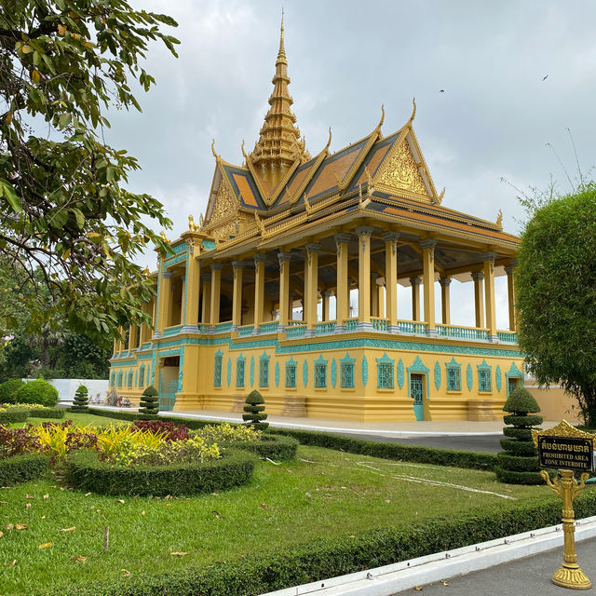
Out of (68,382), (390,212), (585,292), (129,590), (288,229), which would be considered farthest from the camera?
(68,382)

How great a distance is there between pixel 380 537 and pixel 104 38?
4992 mm

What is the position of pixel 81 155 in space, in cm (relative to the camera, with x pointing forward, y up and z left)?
(516, 130, 197)

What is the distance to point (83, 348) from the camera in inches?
2205

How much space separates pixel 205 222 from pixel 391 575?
33.8 meters

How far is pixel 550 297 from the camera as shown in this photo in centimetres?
1259

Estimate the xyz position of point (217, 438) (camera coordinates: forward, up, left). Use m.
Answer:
(10.59, -2.62, 1.51)

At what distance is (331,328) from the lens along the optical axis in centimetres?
2280

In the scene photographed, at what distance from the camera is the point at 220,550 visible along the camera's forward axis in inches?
189

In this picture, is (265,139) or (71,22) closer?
(71,22)

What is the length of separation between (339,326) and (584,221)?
36.5 ft

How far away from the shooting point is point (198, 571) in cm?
393

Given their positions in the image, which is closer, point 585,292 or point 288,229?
point 585,292

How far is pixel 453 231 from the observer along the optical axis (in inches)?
901

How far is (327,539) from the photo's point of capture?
4.78 meters

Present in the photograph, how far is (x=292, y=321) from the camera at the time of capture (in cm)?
2594

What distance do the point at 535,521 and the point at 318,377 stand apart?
54.9 ft

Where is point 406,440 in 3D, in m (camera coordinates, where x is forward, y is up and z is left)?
(14.71, -3.69, -2.82)

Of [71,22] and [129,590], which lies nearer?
[129,590]

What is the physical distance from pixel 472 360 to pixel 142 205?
20.8 metres

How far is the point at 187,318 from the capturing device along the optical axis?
31016 millimetres

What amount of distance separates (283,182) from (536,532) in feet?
97.5

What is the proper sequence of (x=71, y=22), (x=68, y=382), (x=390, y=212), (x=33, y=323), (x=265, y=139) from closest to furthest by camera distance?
(x=71, y=22)
(x=33, y=323)
(x=390, y=212)
(x=265, y=139)
(x=68, y=382)
